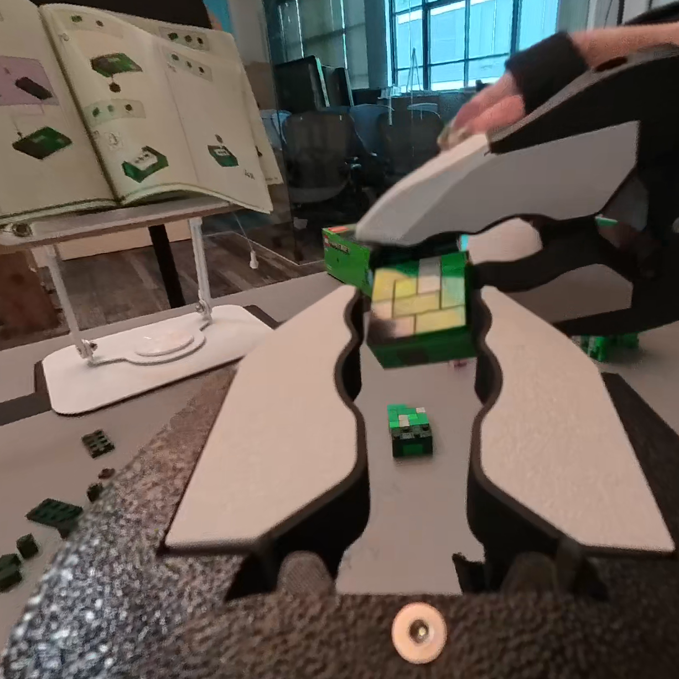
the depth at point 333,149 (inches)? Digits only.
135.3
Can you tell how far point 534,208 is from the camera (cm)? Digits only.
12.9
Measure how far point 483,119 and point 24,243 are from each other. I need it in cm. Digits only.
43.4
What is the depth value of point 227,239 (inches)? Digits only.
151.8
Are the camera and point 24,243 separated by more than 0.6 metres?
No
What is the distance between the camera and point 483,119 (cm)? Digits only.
14.2
